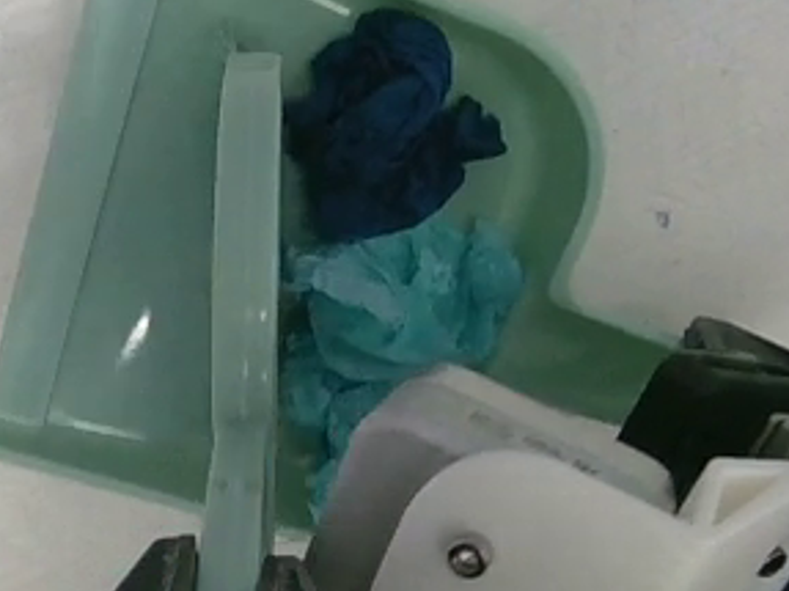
Prompt: Point to a teal scrap. Answer can't see it if you can't see it.
Response: <405, 306>

Prompt: 3.3 in: is the navy scrap wider than that? Answer can't see it if you can't see it.
Response: No.

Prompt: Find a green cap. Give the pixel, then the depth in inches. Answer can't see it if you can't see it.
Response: can't see it

Prompt: What's the z-distance of the dustpan seen at <97, 276> from the camera in inches? Answer can't see it if you can't see it.
Response: 10.8 in.

